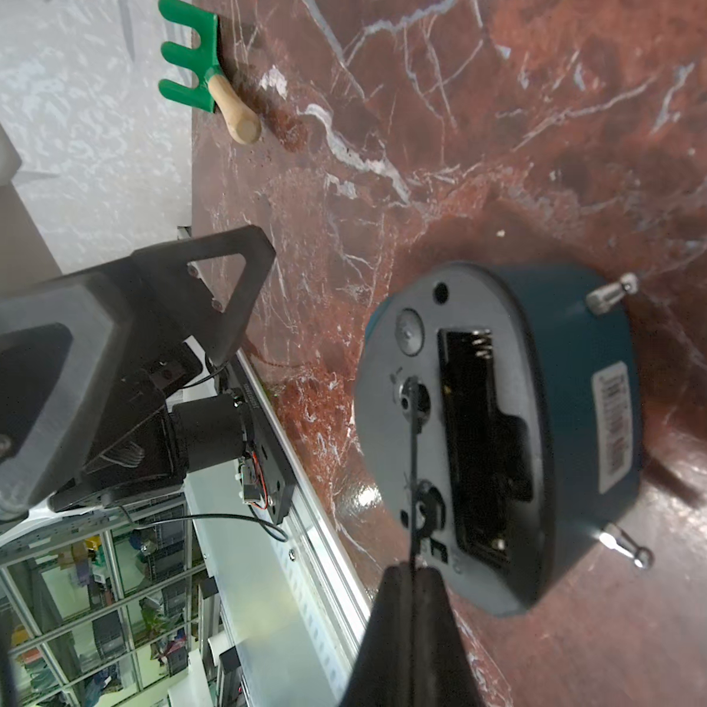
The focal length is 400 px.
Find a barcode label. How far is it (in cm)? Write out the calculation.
Position in the image: (608, 381)
Edge pixels: (609, 366), (617, 480)
Apparent size = √((617 − 609)² + (480 − 366)²) = 114 px
Actual size ≈ 2.9 cm
Depth = focal length × actual size / apparent size = 400 × 2.9 / 114 = 10.2 cm
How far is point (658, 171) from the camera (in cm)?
10.7
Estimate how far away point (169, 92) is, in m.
0.352
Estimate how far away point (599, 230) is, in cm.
12.1
